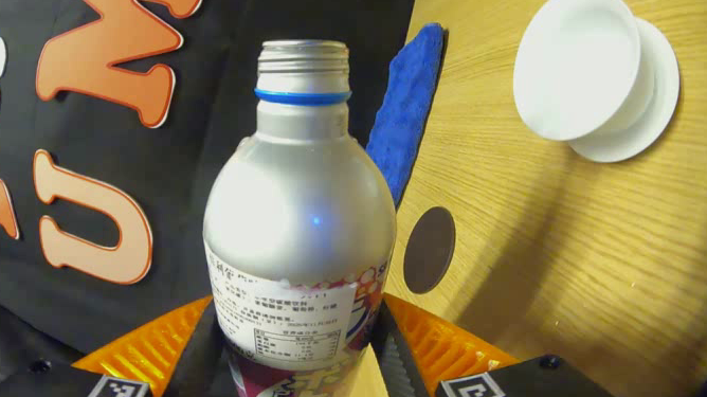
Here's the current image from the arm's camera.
From where this photo was taken, how far away is the dark round coaster seen at (x=430, y=250)?
Answer: The image puts the dark round coaster seen at (x=430, y=250) at a depth of 30.1 cm.
How much distance separates the camera from the surface at (x=460, y=83)?
Answer: The estimated depth of the surface at (x=460, y=83) from the camera is 32.5 cm.
I want the one farther from the camera, the surface at (x=103, y=277) or the surface at (x=62, y=154).
Answer: Of the two, the surface at (x=103, y=277) and the surface at (x=62, y=154), the farther is the surface at (x=103, y=277).
